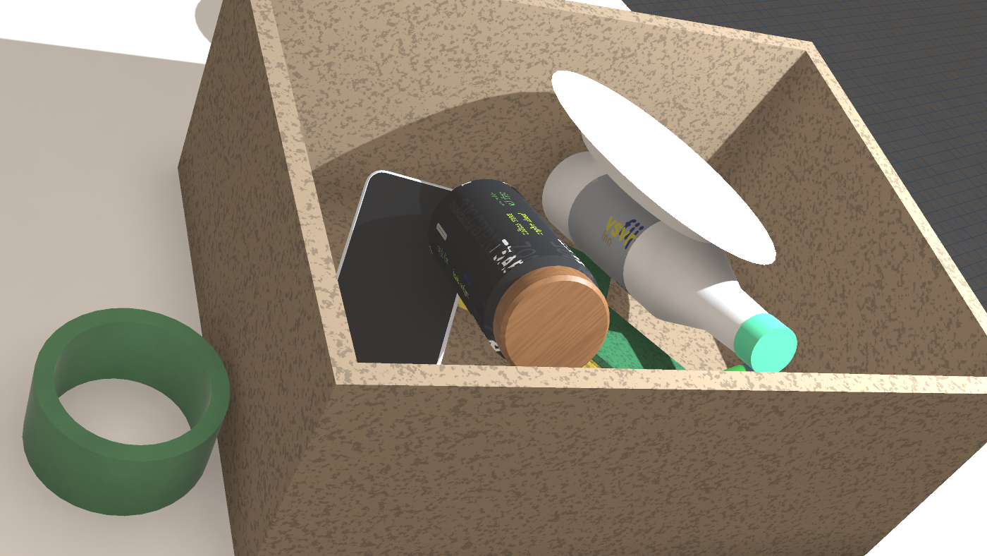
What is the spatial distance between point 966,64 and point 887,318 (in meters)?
2.90

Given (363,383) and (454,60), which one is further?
(454,60)

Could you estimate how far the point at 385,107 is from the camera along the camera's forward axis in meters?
0.79

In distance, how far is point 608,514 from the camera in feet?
2.15

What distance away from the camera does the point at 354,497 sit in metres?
0.58

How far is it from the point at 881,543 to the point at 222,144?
0.48 m

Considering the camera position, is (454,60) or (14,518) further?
(454,60)

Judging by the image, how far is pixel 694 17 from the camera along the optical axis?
3.02 meters

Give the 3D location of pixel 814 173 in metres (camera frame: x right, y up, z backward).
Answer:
(0.214, 0.069, -0.837)

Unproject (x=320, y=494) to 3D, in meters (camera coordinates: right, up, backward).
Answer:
(-0.078, -0.097, -0.567)

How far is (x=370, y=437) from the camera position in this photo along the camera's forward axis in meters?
0.54

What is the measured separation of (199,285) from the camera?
2.390 feet

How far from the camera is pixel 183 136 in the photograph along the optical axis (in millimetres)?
822

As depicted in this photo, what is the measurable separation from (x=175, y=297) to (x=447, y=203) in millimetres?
171

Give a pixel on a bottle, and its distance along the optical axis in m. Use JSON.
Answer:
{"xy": [662, 264], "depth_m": 0.743}

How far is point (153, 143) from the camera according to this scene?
0.81m

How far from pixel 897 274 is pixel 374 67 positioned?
34.2cm

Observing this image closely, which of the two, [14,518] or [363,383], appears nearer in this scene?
[363,383]
